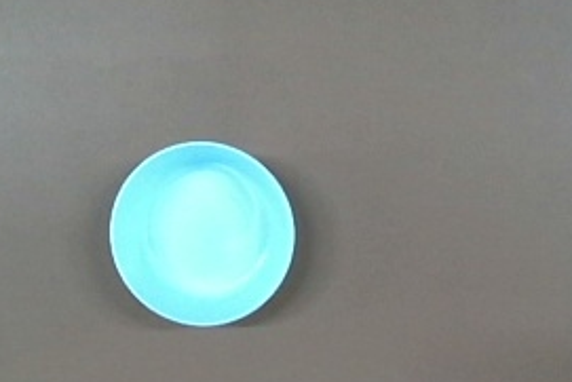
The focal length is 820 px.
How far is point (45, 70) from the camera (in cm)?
55.3
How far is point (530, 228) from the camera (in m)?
0.568
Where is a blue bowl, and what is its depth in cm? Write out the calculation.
Pixel: (201, 224)
Opposite edges: (110, 234), (294, 234)
Apparent size = 294 − 110 = 184 px
Actual size ≈ 12.3 cm
Distance from the camera = focal length × actual size ÷ apparent size = 820 × 12.3 ÷ 184 = 54.8 cm
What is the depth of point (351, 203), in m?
0.567
